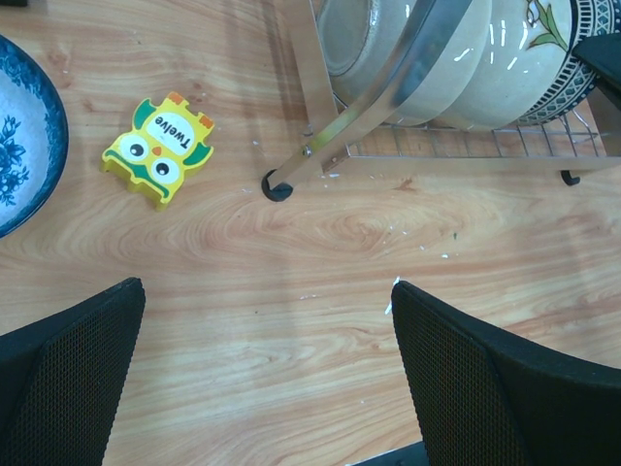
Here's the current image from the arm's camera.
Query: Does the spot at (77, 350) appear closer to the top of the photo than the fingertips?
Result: no
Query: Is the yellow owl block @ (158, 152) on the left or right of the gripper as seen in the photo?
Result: left
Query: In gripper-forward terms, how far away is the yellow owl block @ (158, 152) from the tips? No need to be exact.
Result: around 5 inches
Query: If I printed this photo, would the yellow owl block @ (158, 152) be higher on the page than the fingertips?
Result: yes
